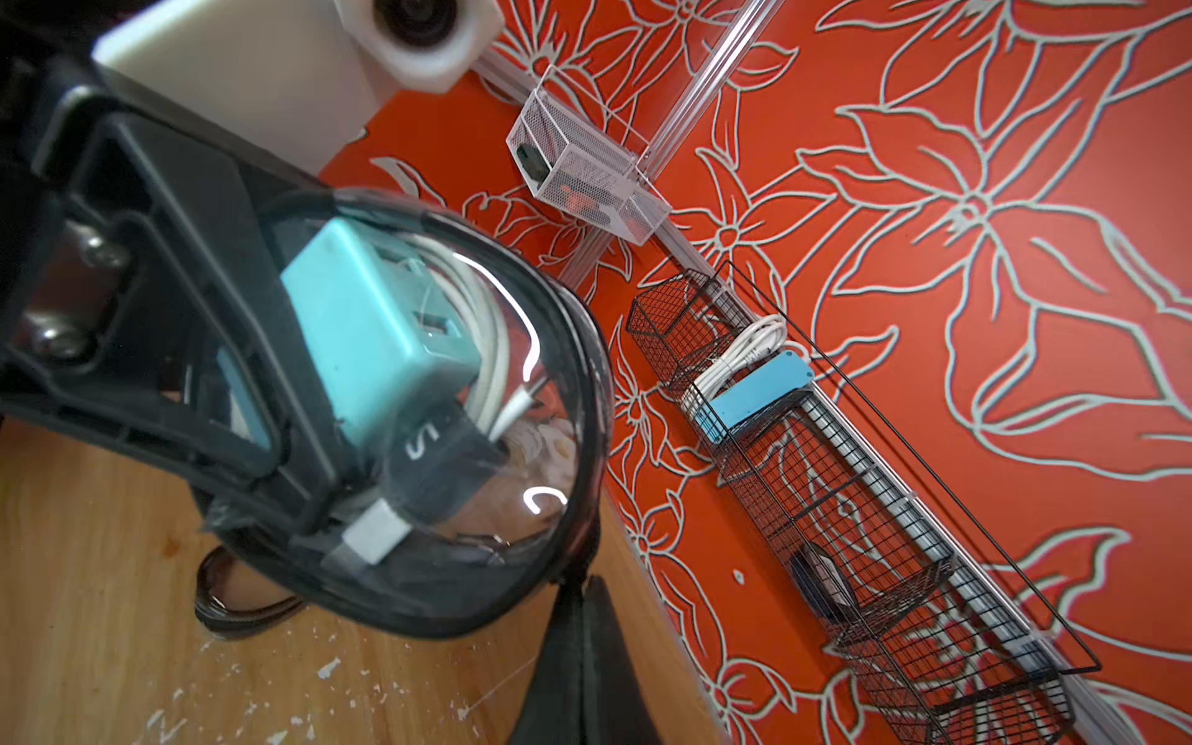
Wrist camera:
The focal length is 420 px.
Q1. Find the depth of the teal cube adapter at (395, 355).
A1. ~8.0 centimeters

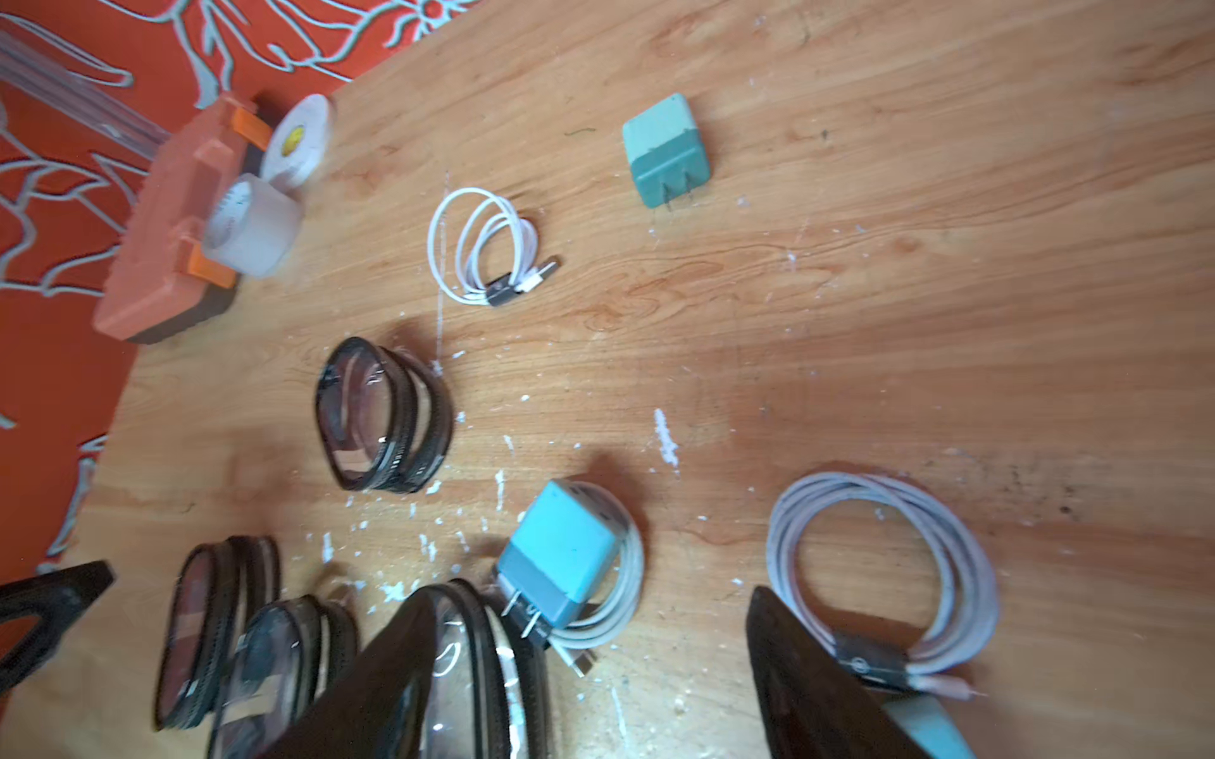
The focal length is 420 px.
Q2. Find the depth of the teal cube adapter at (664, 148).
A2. ~23.2 centimeters

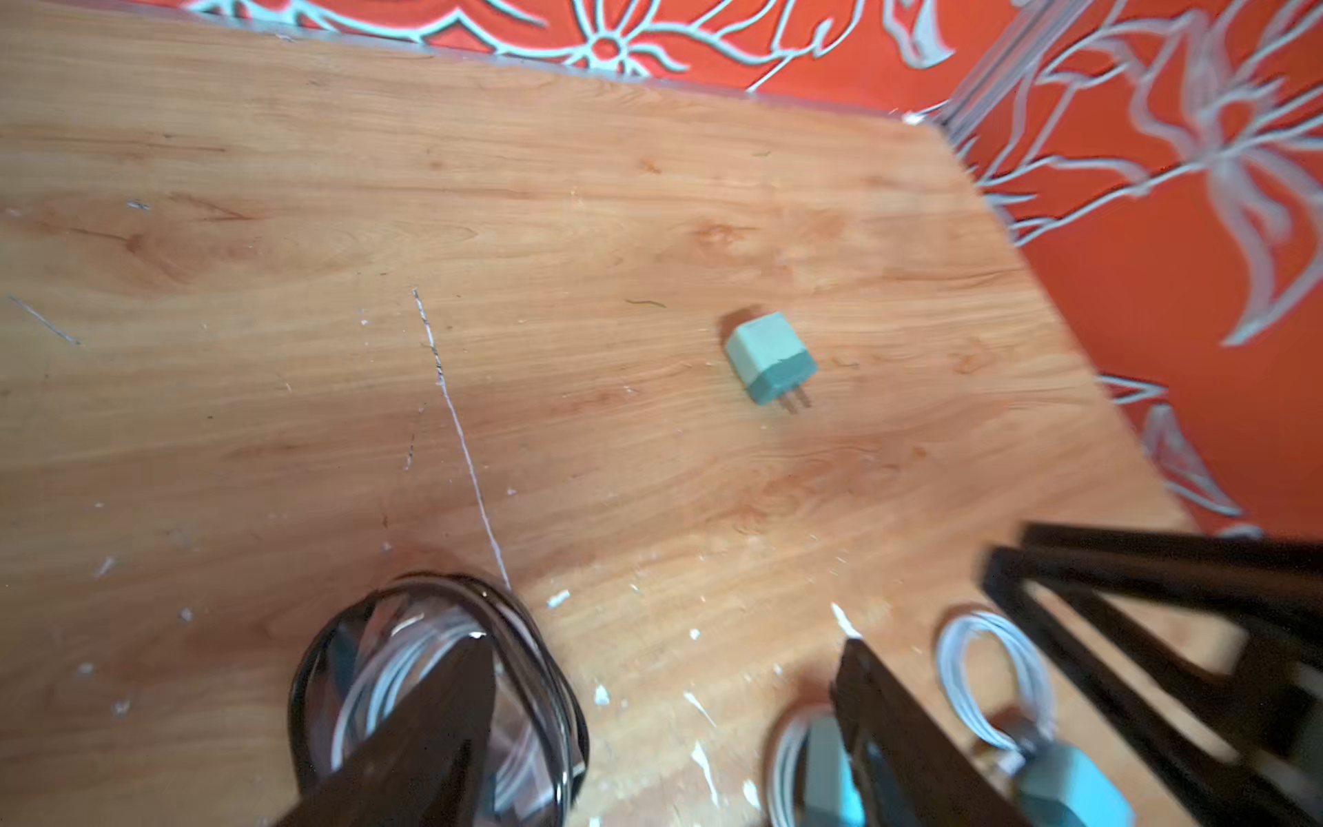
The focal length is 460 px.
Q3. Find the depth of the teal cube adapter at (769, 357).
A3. ~28.2 centimeters

